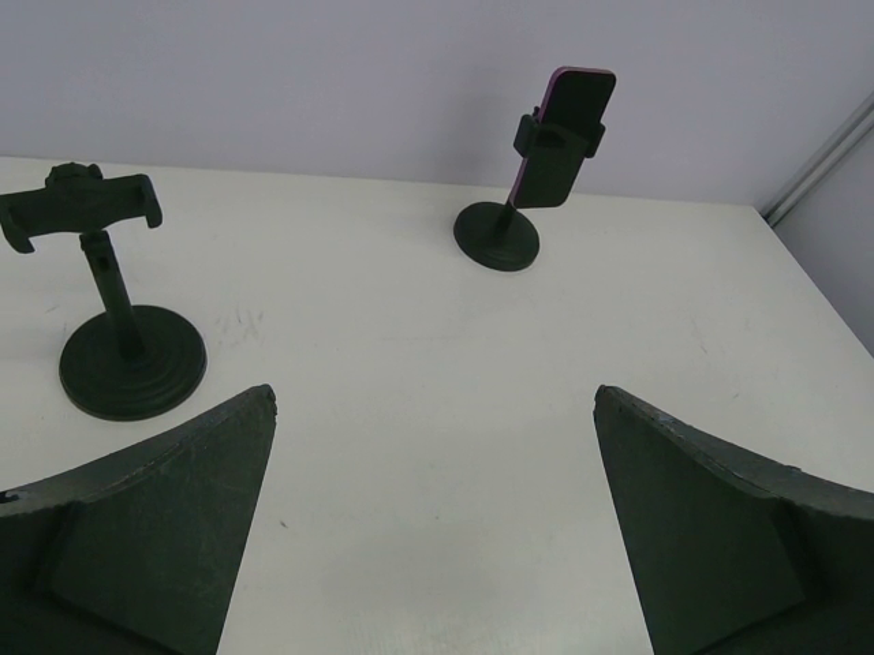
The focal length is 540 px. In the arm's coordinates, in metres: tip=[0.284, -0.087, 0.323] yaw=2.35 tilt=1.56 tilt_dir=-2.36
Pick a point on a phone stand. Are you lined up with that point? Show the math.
Phone stand: at (134, 360)
Spot straight below the gripper: (332, 618)
Offset right in the picture ≈ -0.191 m
Offset up in the picture ≈ 0.181 m
Picture right, in the arm's axes = (cos(yaw), sin(yaw)) = (cos(2.35), sin(2.35)) = (-0.703, 0.711)
Picture up, in the arm's axes = (-sin(yaw), cos(yaw)) = (-0.711, -0.703)
Move = offset right × picture right + offset up × picture up = -0.191 × (-0.703, 0.711) + 0.181 × (-0.711, -0.703) = (0.006, -0.263) m
Target = tip + move = (0.284, -0.087) + (0.006, -0.263) = (0.290, -0.350) m
Length of the move = √(0.006² + (-0.263)²) = 0.263 m
Lined up (within 0.02 m)? 0.263 ≥ 0.02, so no
